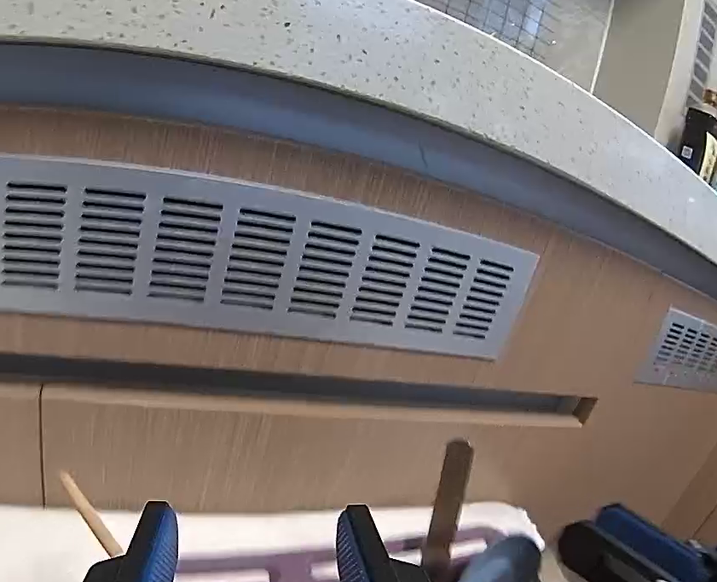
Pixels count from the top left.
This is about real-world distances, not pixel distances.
Input: what is distance between the spot at pixel (12, 471) and the spot at pixel (297, 563)
Output: 0.197 m.
Input: distance camera the spot at pixel (569, 149)
Output: 0.278 m.
Input: What's the z-distance of the spot at pixel (518, 356) from the camera?
Output: 0.366 m.
